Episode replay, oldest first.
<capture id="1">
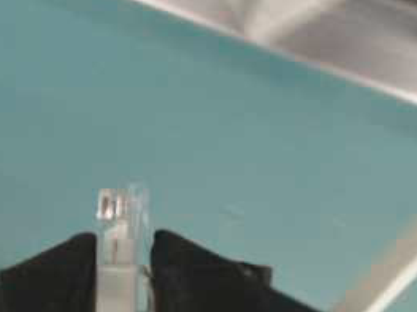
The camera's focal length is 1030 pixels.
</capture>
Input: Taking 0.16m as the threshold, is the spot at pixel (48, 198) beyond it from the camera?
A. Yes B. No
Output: A.
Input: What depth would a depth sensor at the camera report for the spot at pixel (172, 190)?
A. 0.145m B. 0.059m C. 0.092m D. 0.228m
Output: D.
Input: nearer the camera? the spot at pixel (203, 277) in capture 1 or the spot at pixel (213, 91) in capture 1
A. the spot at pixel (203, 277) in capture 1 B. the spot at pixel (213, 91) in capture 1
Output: A.
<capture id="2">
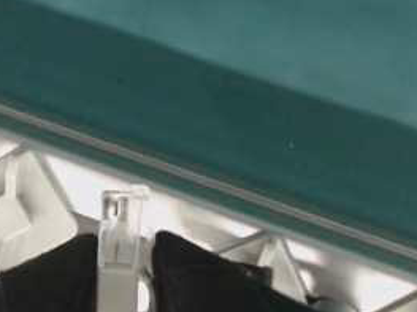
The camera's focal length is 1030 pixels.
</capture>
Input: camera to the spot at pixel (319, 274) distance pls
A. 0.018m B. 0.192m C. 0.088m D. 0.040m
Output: B.
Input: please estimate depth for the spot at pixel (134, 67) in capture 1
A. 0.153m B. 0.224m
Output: B.
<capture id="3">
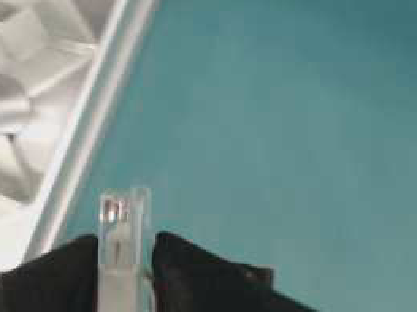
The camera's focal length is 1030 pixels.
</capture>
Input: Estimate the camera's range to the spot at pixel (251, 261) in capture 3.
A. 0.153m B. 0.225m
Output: B.
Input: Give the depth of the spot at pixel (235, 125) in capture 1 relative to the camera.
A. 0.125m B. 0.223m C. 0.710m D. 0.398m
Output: B.
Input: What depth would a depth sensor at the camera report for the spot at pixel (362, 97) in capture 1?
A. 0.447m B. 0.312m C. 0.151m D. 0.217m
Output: D.
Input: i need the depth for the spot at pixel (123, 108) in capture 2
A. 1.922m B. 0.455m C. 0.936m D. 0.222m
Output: D.
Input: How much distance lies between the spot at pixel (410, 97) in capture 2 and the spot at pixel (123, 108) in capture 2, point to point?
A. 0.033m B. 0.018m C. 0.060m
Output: C.
